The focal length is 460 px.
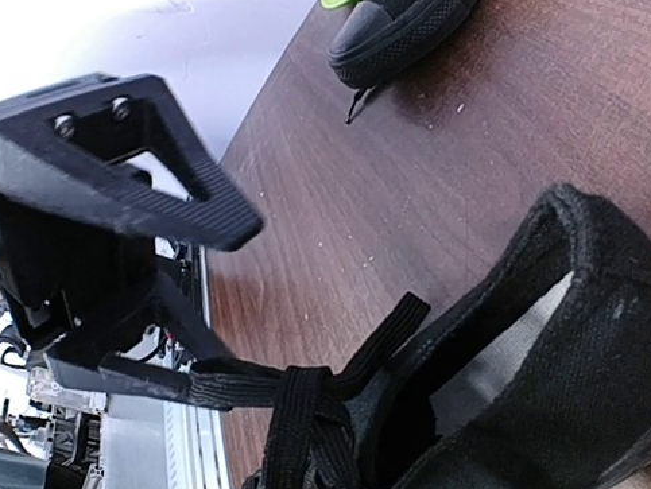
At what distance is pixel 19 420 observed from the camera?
2.627 meters

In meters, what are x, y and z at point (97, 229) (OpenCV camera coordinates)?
(-0.085, -0.006, 0.157)

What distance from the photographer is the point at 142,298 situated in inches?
7.00

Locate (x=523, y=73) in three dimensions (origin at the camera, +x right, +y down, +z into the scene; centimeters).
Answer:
(9.3, -8.2, 19.4)

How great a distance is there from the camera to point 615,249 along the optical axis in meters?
0.072

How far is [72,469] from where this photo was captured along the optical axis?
87.64 inches

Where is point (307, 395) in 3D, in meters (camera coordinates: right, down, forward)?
(-0.005, 0.042, 0.123)

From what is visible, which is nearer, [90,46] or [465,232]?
[465,232]

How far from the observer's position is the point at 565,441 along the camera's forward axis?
8.7 cm

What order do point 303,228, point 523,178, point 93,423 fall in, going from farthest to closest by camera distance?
point 93,423 > point 303,228 > point 523,178

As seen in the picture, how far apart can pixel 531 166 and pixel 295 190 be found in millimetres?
214

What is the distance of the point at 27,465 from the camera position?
1.979m

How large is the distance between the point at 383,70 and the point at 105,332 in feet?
0.664

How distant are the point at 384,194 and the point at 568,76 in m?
0.121

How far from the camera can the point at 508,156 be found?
188 mm

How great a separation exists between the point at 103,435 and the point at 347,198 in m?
0.778

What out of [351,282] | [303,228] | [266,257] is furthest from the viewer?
[266,257]

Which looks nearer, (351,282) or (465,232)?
(465,232)

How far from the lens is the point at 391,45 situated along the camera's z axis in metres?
0.241

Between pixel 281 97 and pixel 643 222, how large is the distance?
16.02 inches

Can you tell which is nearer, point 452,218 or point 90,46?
point 452,218

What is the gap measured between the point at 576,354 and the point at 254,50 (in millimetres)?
576

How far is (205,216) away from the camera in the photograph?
10.6 cm
